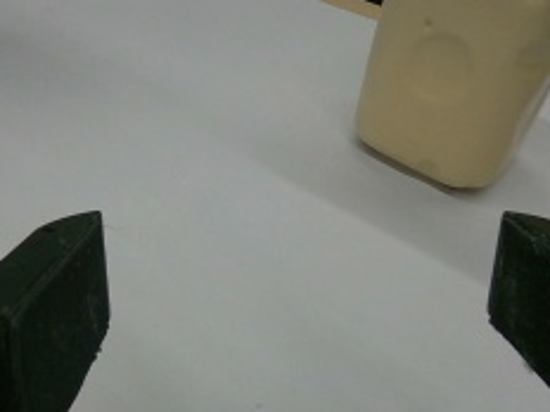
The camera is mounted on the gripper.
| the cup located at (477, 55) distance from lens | 226 millimeters. |
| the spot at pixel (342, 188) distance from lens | 266 millimeters. |
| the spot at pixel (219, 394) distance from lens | 171 millimeters. |
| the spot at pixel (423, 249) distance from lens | 239 millimeters. |
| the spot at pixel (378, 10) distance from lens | 536 millimeters. |
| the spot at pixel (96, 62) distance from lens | 334 millimeters. |
